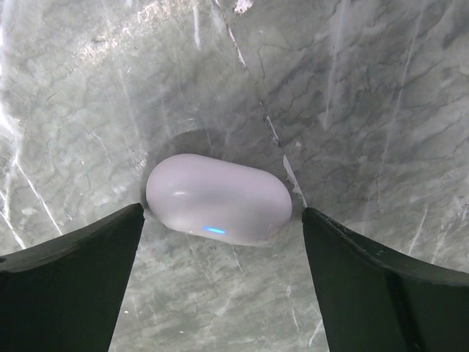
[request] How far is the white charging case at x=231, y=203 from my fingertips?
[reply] 1.0 in
